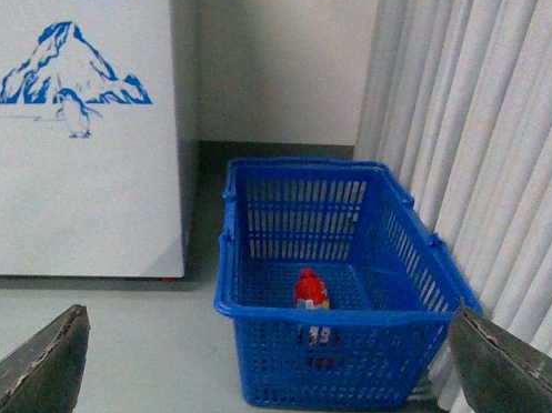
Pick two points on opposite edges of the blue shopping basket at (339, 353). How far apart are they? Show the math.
Physical size ≈ 33.8 cm
Edges: (217, 279), (471, 291)
Apparent size = √((471 − 217)² + (291 − 279)²) = 254 px
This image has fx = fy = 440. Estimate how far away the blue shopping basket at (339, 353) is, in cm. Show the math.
Distance from the camera = focal length × physical size ÷ apparent size = 440 × 33.8 ÷ 254 = 58.6 cm
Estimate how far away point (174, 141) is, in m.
0.74
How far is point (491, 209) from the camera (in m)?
0.54
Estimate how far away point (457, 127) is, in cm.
63.0
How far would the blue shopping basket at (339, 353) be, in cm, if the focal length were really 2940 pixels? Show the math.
Distance from the camera = focal length × physical size ÷ apparent size = 2940 × 33.8 ÷ 254 = 391.2 cm
